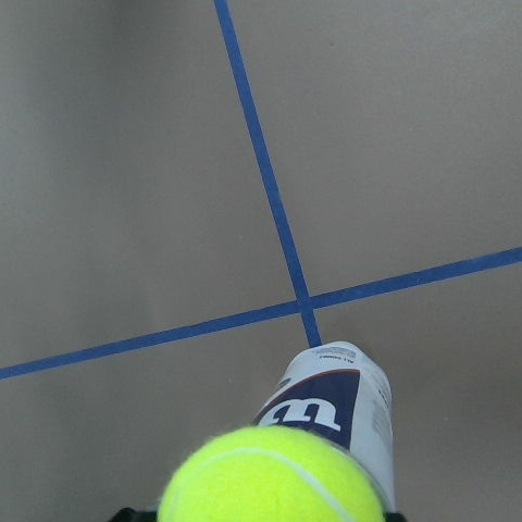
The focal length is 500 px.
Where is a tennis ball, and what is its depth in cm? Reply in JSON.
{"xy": [270, 473], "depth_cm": 13.4}
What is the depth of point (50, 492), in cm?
47.2
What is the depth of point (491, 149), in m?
0.347
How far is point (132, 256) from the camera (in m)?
0.437
